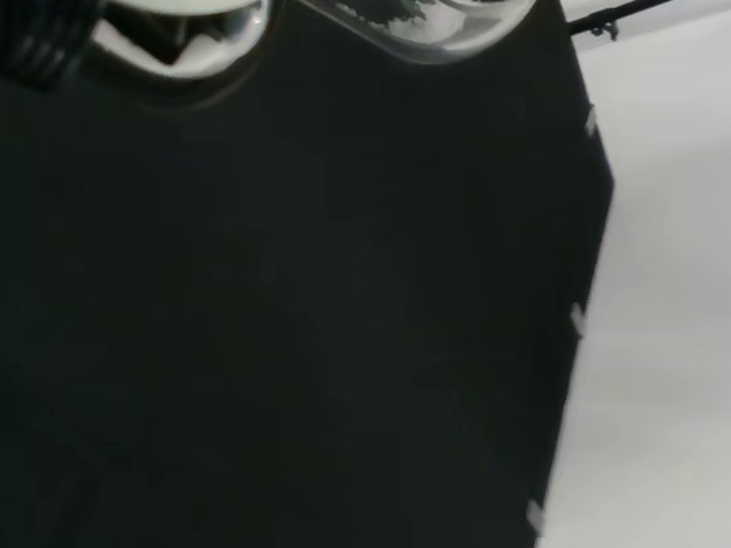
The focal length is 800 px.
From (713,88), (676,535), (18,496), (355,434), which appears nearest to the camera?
(18,496)

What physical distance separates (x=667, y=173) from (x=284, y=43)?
0.697 m

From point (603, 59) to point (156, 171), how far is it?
98.0cm

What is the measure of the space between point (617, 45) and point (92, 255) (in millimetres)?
1061

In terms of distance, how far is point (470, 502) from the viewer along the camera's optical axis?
26.65 inches

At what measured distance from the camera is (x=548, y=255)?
0.871 m

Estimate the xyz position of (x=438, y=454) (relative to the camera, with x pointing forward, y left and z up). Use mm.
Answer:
(635, -58, -144)

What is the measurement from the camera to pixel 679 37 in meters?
1.186

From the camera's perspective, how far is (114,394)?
1.216 ft

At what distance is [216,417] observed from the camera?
426 mm

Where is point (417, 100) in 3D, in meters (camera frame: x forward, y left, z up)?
(0.634, -0.041, 0.138)

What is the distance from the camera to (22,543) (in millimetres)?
328

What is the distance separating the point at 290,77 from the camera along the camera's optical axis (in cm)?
49.6

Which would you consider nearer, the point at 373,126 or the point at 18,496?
the point at 18,496

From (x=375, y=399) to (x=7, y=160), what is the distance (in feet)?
1.012

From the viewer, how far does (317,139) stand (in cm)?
51.6

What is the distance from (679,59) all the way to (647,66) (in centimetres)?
4.2

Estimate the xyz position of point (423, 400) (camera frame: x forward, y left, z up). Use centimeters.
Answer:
(61.7, -4.5, -9.9)

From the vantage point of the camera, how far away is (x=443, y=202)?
666mm

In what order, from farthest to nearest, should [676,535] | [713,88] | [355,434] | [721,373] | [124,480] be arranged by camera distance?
[713,88] > [721,373] > [676,535] > [355,434] > [124,480]

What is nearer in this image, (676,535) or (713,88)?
(676,535)

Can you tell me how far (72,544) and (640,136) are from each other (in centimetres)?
95.1

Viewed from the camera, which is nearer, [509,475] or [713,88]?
[509,475]
